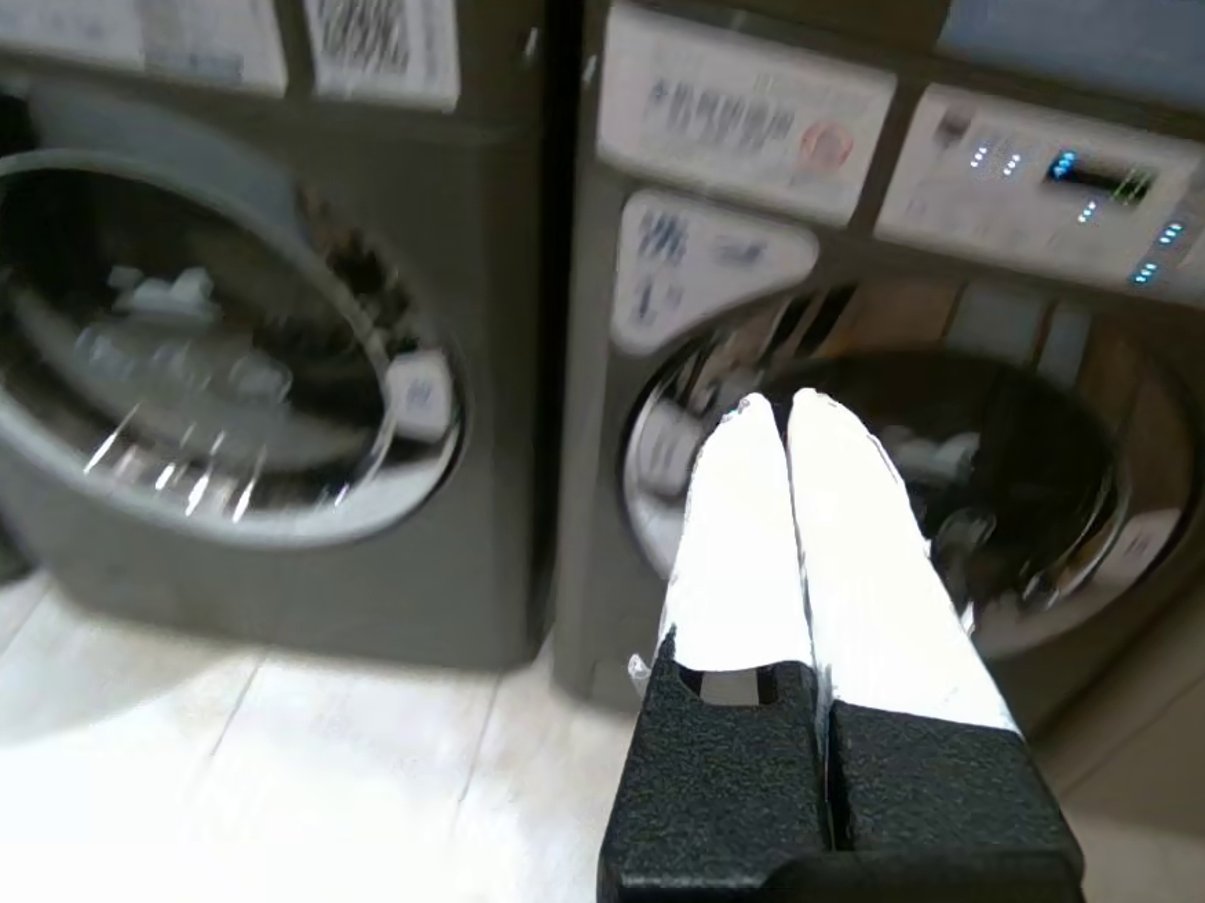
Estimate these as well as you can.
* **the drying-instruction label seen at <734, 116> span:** 7 inches
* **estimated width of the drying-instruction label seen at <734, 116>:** 4 inches
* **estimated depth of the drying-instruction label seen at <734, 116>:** 24 inches
